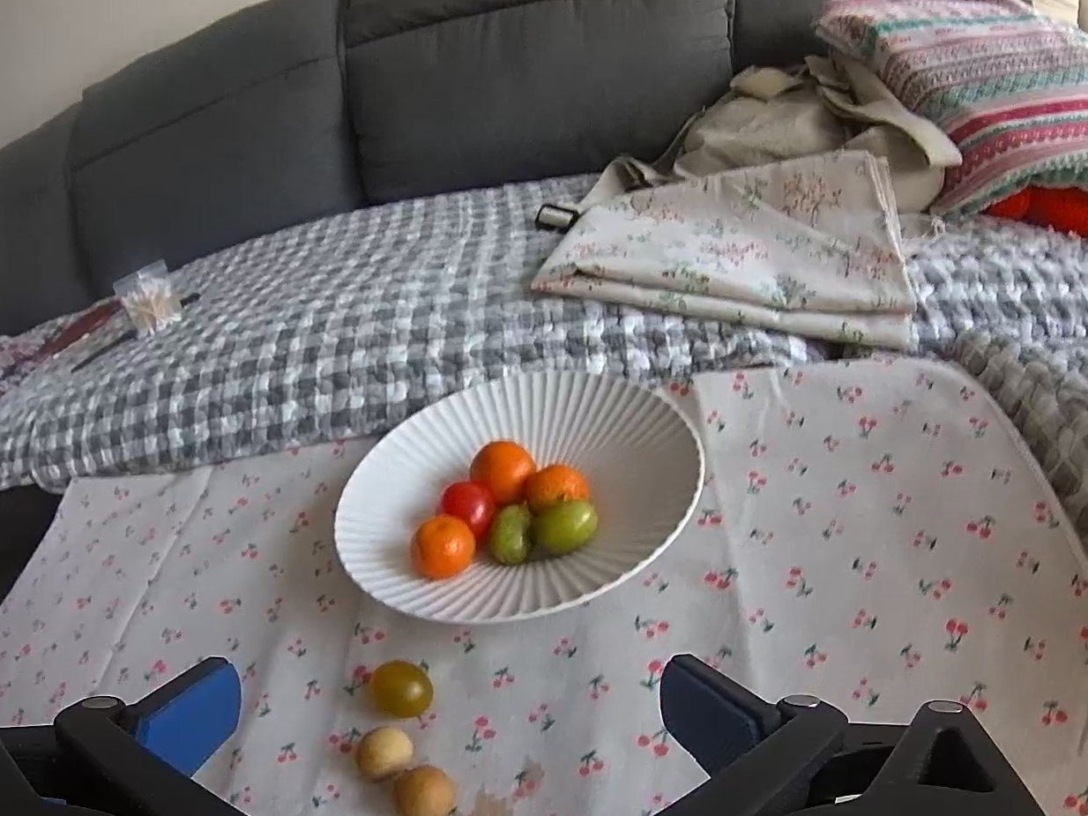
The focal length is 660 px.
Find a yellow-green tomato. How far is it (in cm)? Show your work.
Pixel: (401, 689)
Edge pixels: (369, 688), (432, 688)
Apparent span = 432 - 369 = 63 px
Physical span: about 3.1 cm
Depth = focal length * physical span / apparent span = 660 * 3.1 / 63 = 32.5 cm
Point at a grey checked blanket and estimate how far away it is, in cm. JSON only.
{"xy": [317, 336], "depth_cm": 55.6}
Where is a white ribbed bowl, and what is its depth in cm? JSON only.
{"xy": [627, 424], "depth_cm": 40.0}
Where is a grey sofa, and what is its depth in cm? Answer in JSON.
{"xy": [539, 27], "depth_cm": 73.5}
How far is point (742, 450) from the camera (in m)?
0.393
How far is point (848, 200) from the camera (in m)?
0.456
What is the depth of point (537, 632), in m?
0.339
